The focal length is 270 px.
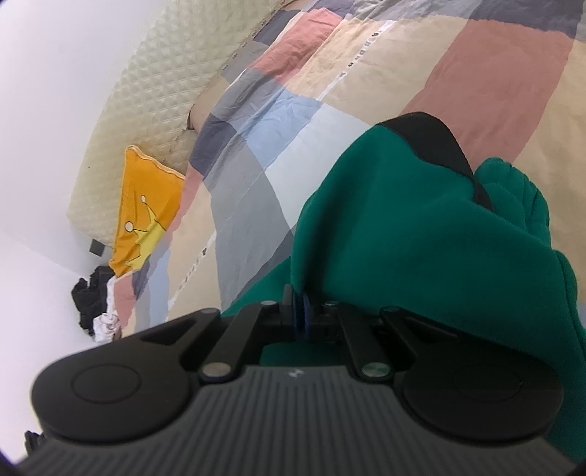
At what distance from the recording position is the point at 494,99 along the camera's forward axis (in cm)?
18.9

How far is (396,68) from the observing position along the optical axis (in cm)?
33.4

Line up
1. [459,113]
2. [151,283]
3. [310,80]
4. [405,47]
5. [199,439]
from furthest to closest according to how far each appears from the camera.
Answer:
[151,283] → [310,80] → [405,47] → [459,113] → [199,439]

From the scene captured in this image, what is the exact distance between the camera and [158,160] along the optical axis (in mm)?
992

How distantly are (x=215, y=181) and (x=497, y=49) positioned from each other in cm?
64.9

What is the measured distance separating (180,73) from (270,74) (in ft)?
1.571

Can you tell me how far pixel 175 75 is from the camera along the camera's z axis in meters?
0.840

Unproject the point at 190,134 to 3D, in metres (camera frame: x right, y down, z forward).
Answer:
(-0.422, -0.362, 0.968)

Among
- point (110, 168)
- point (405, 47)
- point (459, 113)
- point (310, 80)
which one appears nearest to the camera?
point (459, 113)

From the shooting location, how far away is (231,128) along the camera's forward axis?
26.59 inches

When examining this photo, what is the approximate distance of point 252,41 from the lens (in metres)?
0.780

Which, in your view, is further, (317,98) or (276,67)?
(276,67)

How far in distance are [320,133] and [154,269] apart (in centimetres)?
70.7

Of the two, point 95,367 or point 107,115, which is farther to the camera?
point 107,115

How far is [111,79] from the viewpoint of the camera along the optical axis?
0.810 m

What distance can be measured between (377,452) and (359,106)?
398 mm

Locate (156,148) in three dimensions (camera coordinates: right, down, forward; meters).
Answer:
(-0.574, -0.318, 0.972)

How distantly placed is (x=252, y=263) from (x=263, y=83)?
0.487 m

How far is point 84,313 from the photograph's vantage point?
1.110 metres

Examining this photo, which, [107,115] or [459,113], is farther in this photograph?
[107,115]

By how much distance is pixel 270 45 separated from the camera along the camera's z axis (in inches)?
26.94

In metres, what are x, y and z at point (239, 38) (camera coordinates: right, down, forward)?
(-0.213, -0.688, 0.807)

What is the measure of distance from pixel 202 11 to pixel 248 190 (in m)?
0.800
